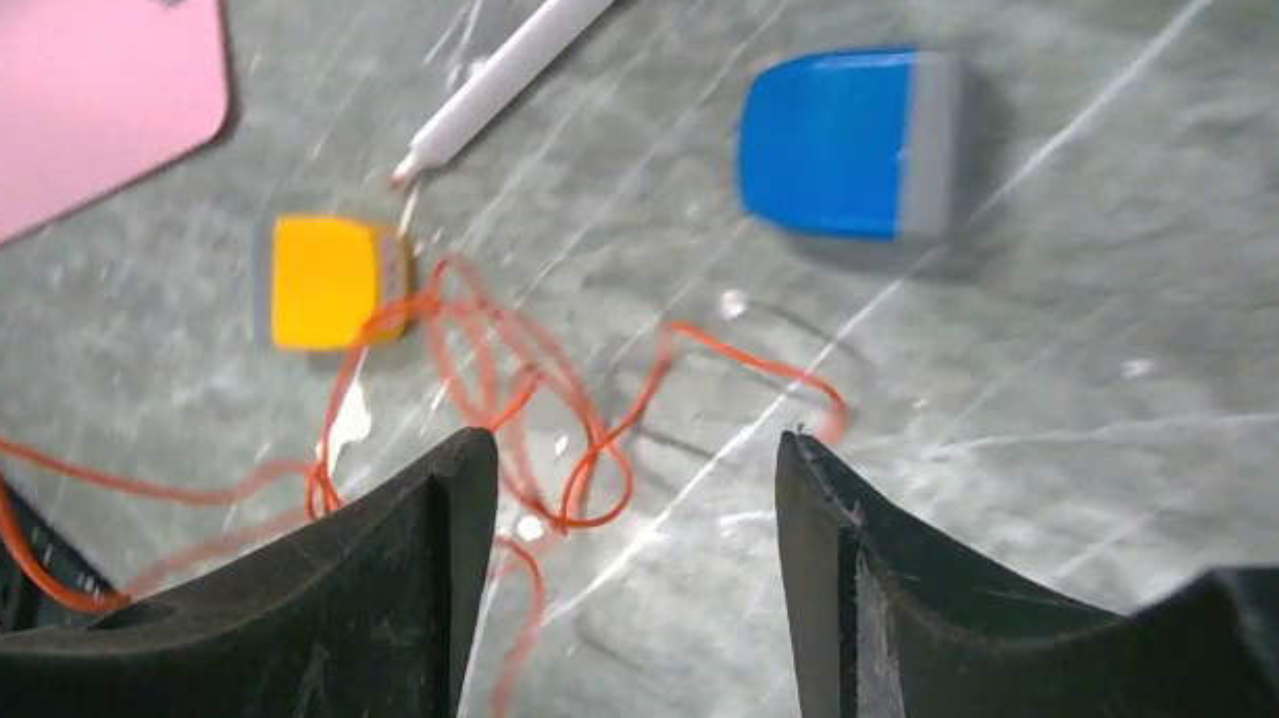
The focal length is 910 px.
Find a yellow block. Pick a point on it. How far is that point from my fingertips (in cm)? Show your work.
Where the fingertips would meet: at (635, 453), depth ≈ 14.9 cm
Yellow block: at (338, 259), depth ≈ 28.2 cm
Ahead = object depth - fingertip depth = 28.2 - 14.9 = 13.3 cm
Right of the fingertips ≈ -9.8 cm
Down from the fingertips ≈ -4.4 cm
Total distance = √(ahead² + right² + down²) = √(13.3² + (-9.8)² + (-4.4)²) = 17.1 cm
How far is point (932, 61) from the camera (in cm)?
19.6
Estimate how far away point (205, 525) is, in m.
0.349
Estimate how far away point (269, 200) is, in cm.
32.7
